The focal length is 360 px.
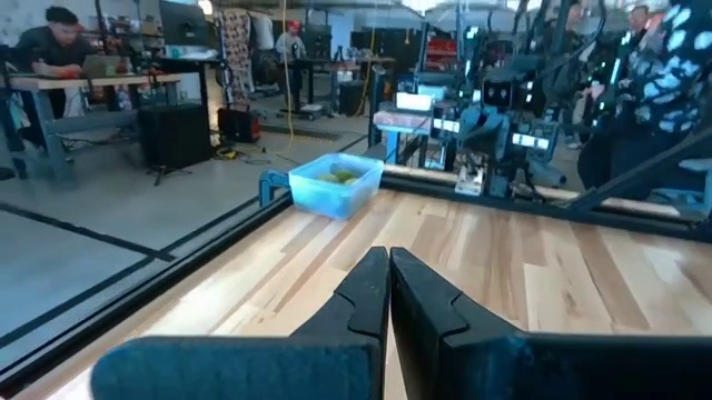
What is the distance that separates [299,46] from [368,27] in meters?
1.060

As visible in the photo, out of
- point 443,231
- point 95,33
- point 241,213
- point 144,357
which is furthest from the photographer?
point 95,33

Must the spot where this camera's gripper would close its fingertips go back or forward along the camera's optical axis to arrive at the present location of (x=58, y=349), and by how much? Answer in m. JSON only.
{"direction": "forward", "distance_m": 0.213}

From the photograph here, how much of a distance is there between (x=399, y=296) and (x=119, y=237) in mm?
2635

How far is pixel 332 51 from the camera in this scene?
5.408m

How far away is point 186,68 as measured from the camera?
12.714 feet

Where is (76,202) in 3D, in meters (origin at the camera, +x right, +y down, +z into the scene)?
(-2.122, -0.004, 2.681)

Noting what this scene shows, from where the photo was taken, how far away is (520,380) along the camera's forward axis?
1.46 inches

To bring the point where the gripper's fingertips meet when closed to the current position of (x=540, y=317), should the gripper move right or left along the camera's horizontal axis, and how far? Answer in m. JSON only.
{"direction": "right", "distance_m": 0.201}

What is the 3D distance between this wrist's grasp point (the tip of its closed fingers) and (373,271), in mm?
25

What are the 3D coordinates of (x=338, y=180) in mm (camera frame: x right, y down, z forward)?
(-40, -46, 735)

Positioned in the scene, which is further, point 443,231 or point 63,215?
point 63,215

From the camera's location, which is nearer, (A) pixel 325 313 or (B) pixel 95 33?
(A) pixel 325 313

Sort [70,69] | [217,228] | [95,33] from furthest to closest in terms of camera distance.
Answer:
1. [95,33]
2. [70,69]
3. [217,228]

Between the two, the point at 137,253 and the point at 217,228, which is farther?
the point at 217,228

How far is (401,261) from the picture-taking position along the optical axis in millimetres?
92

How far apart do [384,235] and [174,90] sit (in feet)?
12.689

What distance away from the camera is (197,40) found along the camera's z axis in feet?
13.301

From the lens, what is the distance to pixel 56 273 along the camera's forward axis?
185.4 centimetres

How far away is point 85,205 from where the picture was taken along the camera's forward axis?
264.8 centimetres

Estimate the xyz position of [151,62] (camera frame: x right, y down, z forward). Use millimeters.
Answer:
(-2091, -1424, 3616)

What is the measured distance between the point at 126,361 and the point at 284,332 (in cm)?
36.6

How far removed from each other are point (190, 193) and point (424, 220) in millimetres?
2742

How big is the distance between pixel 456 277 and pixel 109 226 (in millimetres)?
2599

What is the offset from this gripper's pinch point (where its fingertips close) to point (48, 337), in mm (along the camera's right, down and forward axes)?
(-298, 106, 222)

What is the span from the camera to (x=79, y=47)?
3132 millimetres

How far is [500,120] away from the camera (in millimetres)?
488
